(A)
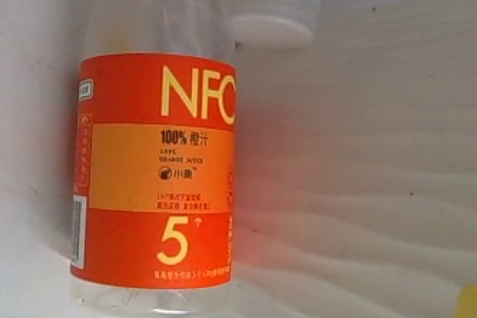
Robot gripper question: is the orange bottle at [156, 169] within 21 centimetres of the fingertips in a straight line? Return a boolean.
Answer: true
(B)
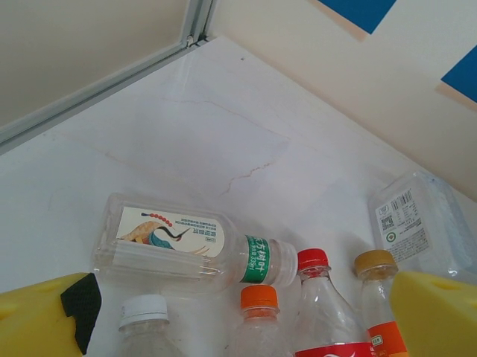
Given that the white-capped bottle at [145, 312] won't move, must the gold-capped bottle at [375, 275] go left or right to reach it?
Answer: left
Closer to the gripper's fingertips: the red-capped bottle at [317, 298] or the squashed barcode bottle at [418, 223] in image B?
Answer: the red-capped bottle
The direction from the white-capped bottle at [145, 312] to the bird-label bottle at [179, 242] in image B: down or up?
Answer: up
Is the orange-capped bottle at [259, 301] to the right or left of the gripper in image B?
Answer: right
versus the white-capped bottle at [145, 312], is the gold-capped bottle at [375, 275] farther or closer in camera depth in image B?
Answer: farther
